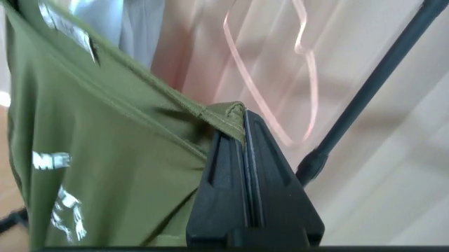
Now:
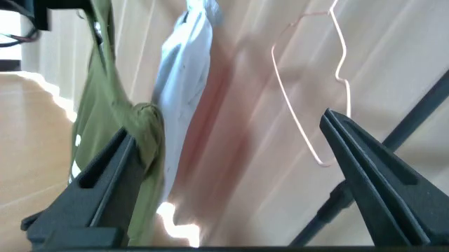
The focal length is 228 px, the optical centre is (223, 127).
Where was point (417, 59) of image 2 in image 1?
[370, 27]
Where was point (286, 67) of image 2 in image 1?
[246, 41]
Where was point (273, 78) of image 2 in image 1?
[233, 53]
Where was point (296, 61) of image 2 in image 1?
[255, 34]
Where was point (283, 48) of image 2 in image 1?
[241, 21]
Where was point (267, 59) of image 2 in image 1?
[225, 34]
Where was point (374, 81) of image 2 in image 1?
[331, 51]
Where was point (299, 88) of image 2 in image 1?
[260, 63]
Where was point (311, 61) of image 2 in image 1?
[270, 33]
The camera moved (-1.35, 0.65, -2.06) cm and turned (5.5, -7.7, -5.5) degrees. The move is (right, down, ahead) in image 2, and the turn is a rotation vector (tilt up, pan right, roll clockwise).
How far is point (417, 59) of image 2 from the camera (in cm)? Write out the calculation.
Match in image 1: (370, 27)
Lens distortion: small
Without the rotation = (370, 27) rotated by (-5.5, 7.7, 5.5) degrees = (420, 60)
Parallax in x = 420 − 417 = 3 px, too small to triangulate
Estimated depth ≈ 46.8 cm
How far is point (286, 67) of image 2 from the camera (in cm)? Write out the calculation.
Match in image 1: (246, 41)
Lens distortion: small
Without the rotation = (246, 41) rotated by (-5.5, 7.7, 5.5) degrees = (283, 67)
Parallax in x = 283 − 286 = -3 px, too small to triangulate
Estimated depth ≈ 58.8 cm
